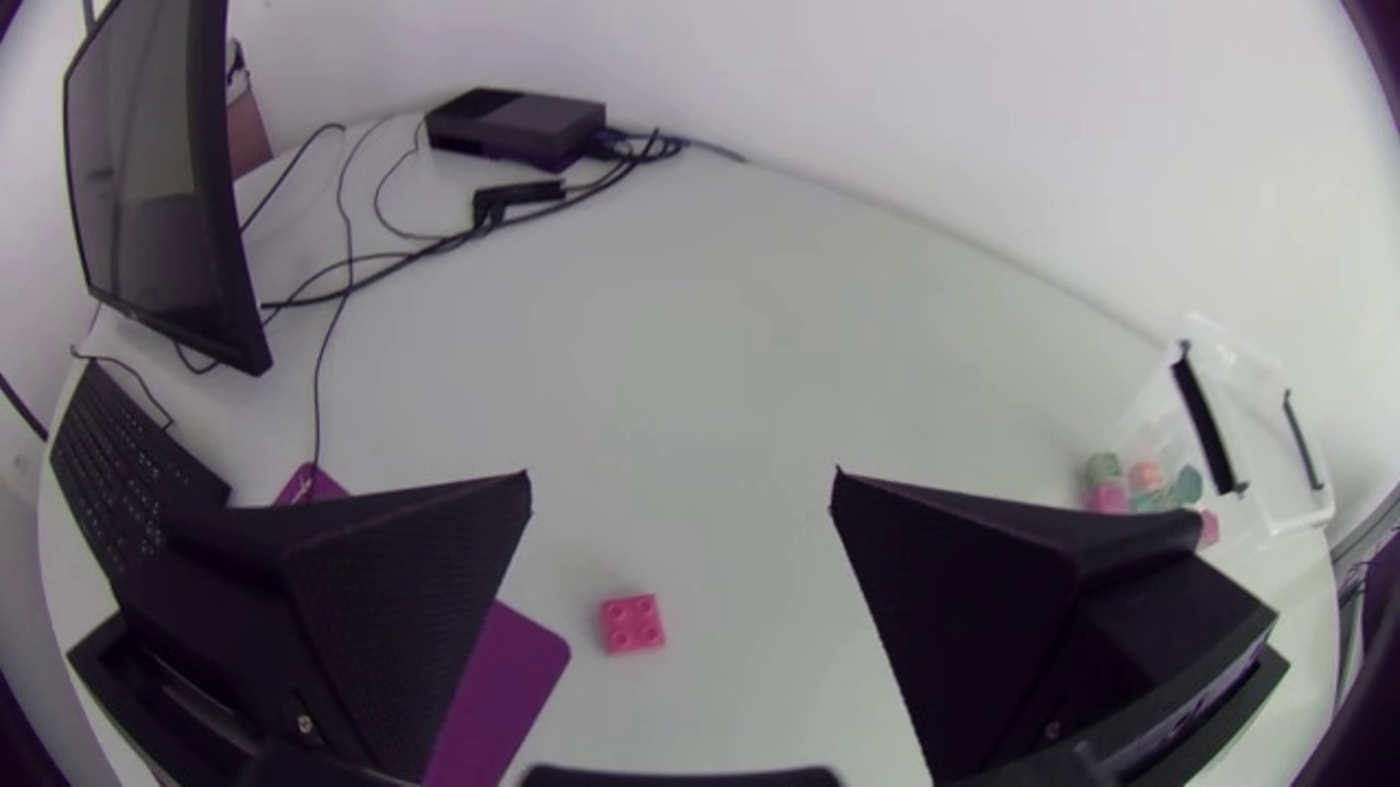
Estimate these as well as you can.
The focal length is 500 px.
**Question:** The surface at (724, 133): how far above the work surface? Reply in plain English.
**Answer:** The surface at (724, 133) is 2.7 cm above the work surface.

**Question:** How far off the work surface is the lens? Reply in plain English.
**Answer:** The lens's height over the work surface is 30.1 cm.

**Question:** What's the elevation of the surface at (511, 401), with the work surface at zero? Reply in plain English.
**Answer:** Measured up from the work surface, the surface at (511, 401) is at 0.0 cm.

